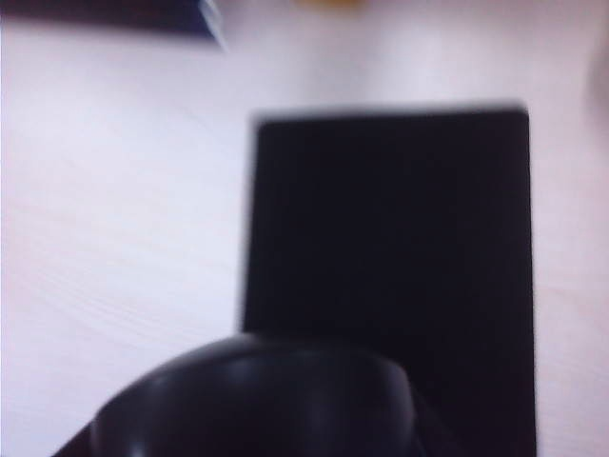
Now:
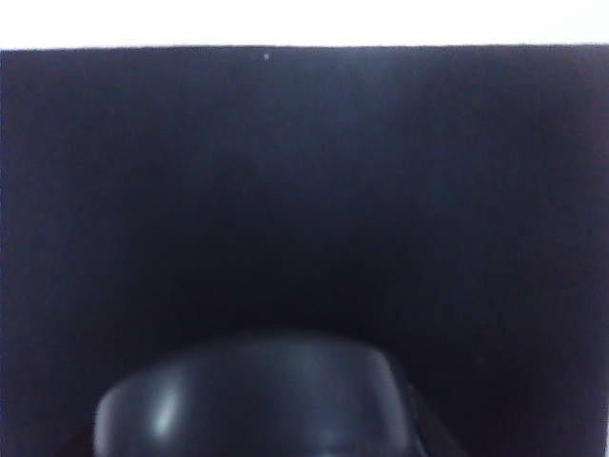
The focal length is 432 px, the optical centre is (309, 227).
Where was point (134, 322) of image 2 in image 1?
[328, 209]
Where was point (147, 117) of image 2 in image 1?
[338, 132]
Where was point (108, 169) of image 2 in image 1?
[321, 151]
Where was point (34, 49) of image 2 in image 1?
[296, 110]
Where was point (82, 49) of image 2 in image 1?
[314, 109]
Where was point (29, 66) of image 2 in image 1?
[294, 115]
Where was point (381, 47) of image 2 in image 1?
[427, 106]
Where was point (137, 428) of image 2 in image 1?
on the gripper
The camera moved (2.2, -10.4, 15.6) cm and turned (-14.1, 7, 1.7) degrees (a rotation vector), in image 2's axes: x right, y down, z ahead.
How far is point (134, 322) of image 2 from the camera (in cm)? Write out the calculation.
Same point in image 1: (328, 209)
Lens distortion: small
With the camera's turn undone = (328, 209) rotated by (14.1, -7, -1.7) degrees = (272, 99)
Shift in y = 99 - 322 = -223 px
Pixels from centre = 99 - 227 = -128 px
Depth = (focal length × move down - pixels from centre × move ahead) / shift = (432 × (-10.4) - (-128) × 15.6) / (-223) = (-4492.8 - (-1996.8)) / (-223) = -2496 / (-223) = 11.2 cm
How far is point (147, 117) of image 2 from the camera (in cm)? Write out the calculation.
Same point in image 1: (338, 132)
Lens distortion: small
With the camera's turn undone = (338, 132) rotated by (14.1, -7, -1.7) degrees = (280, 11)
Shift in x = 280 - 147 = 133 px
Pixels from centre = 280 - 309 = -29 px
Depth = (focal length × move right - pixels from centre × move ahead) / shift = (432 × 2.2 - (-29) × 15.6) / 133 = (950.4 - (-452.4)) / 133 = 1402.8 / 133 = 10.5 cm
